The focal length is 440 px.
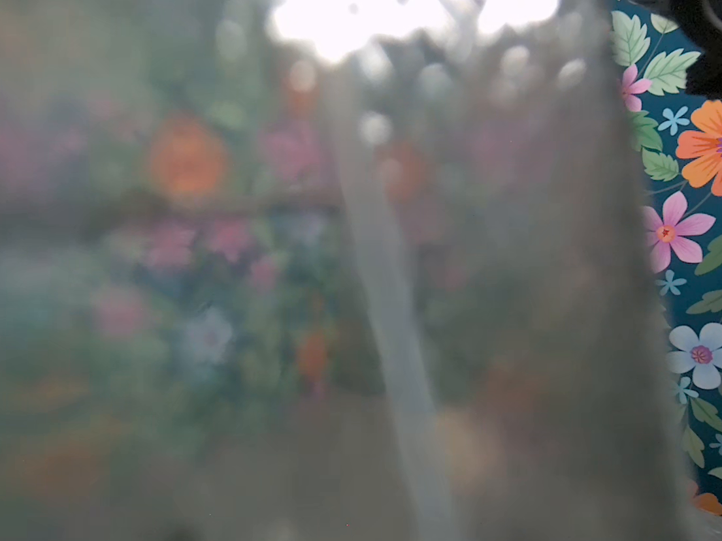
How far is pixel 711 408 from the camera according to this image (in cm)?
57.2

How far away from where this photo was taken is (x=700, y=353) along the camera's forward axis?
22.40 inches

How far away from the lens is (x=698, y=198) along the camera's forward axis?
547 millimetres

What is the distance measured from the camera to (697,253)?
0.555 m

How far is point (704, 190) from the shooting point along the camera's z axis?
0.543 m

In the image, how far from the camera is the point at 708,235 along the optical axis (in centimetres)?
54.6

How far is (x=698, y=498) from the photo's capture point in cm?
59.6
